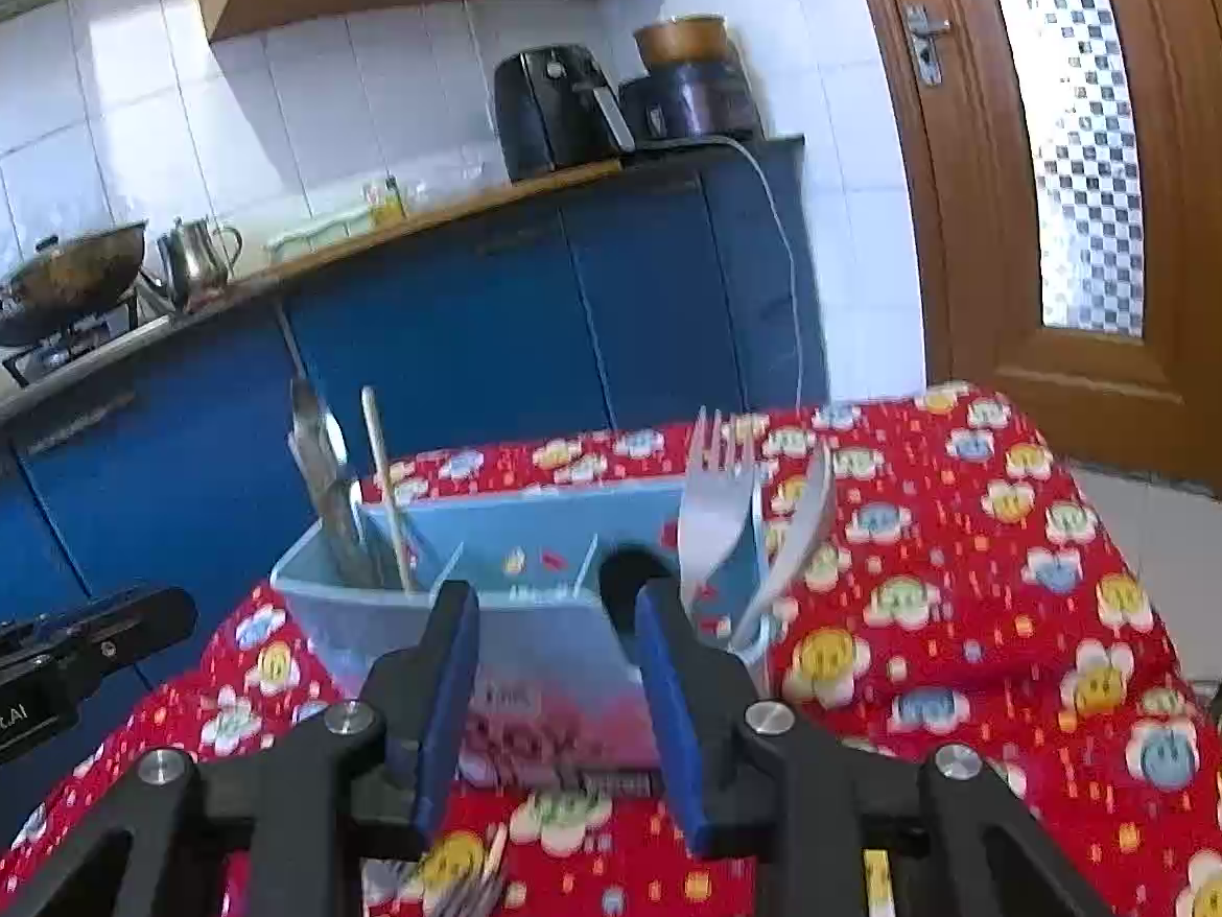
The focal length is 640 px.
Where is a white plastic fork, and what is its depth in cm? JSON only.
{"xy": [722, 471], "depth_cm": 21.9}
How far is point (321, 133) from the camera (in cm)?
117.1
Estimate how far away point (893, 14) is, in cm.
100.8
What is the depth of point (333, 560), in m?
0.278
